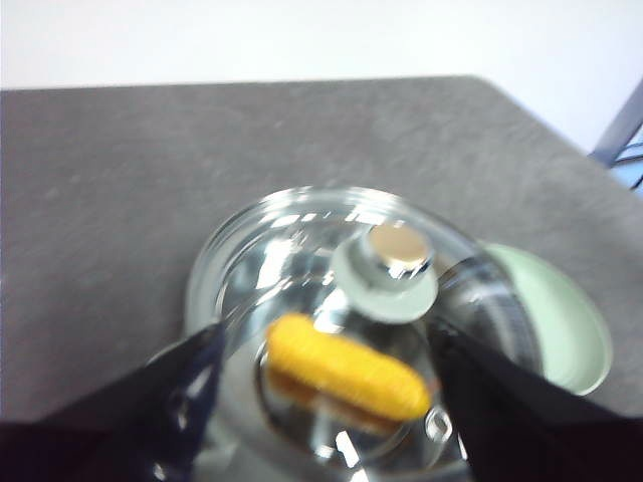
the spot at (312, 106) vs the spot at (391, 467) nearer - The spot at (391, 467)
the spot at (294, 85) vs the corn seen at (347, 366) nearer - The corn seen at (347, 366)
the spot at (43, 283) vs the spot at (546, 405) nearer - The spot at (546, 405)
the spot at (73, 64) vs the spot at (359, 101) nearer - The spot at (73, 64)
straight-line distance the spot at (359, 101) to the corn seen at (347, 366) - 60cm
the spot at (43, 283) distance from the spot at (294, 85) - 54cm
